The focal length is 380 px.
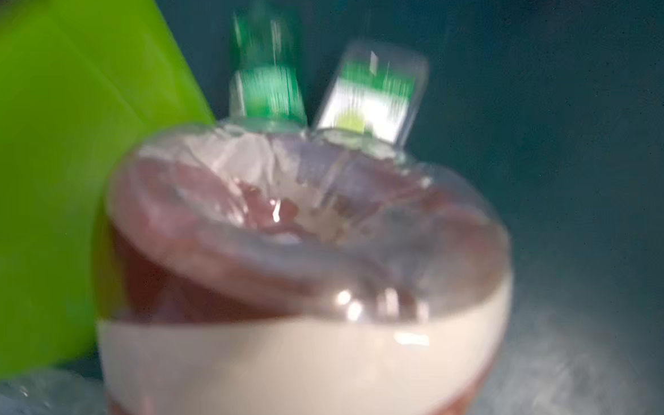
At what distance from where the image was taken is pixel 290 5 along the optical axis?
0.335 meters

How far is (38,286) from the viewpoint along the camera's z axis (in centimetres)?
14.2

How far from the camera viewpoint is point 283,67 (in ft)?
0.892

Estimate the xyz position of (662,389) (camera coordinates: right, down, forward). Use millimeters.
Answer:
(194, 103, 290)

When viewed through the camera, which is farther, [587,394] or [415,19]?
[415,19]

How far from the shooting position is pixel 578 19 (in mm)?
332

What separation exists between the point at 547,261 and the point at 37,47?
1.033 feet

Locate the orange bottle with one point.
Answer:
[297,346]

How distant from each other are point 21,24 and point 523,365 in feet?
1.049

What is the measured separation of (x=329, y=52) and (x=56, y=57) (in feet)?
0.861

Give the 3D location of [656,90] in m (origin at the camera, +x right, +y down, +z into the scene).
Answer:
(0.213, -0.076, 0.323)

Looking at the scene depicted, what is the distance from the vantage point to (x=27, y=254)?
0.401 ft

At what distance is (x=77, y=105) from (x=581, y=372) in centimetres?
32.4

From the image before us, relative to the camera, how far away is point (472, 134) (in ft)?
1.037

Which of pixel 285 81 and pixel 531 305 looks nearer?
pixel 285 81

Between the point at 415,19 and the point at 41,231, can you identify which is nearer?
the point at 41,231

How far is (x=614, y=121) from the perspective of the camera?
0.319m

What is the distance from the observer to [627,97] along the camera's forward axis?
1.055 feet
